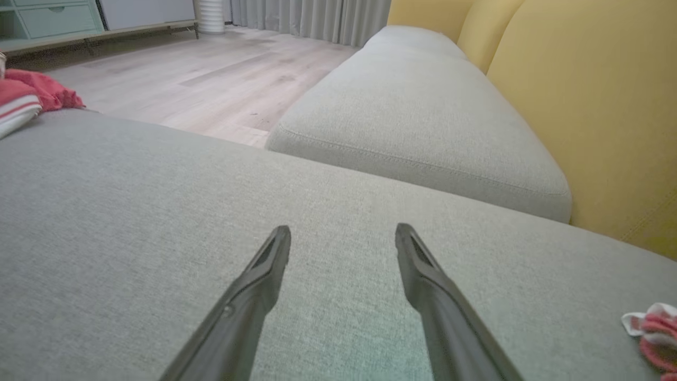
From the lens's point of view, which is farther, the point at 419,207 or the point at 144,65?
the point at 144,65

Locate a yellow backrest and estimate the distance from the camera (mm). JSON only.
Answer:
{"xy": [592, 105], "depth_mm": 464}

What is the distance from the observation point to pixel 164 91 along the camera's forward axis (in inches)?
53.86

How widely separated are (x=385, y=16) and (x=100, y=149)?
3444 millimetres

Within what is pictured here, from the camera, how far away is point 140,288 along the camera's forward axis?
0.479 feet

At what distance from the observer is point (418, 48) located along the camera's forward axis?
44.51 inches

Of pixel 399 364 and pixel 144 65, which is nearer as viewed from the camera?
pixel 399 364

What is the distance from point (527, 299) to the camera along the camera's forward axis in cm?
18.0

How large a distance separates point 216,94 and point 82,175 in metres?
1.416

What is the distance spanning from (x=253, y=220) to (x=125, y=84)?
1.773 m

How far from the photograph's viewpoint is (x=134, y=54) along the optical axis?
1822 millimetres

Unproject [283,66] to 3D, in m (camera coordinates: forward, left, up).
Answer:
(2.001, 0.432, 1.117)

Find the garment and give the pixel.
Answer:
[26, 97]

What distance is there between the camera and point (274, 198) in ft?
0.740

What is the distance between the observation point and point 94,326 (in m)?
0.128

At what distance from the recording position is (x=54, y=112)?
320 mm

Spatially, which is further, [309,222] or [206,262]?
[309,222]

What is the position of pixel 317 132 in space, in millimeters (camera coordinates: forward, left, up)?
(440, 37, 134)

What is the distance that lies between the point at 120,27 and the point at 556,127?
2556mm
